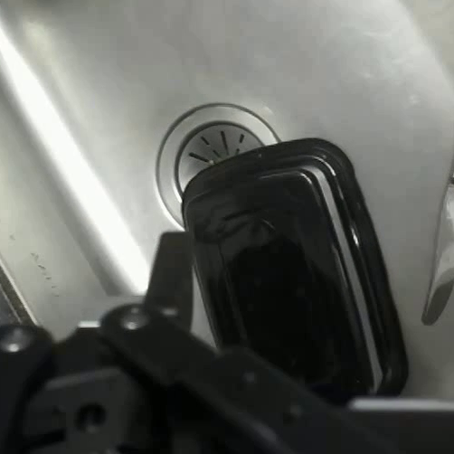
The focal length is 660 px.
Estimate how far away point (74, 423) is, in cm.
11.2
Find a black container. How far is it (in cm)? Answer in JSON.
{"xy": [288, 256], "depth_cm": 50.6}
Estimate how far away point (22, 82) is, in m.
0.592
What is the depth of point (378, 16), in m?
0.498
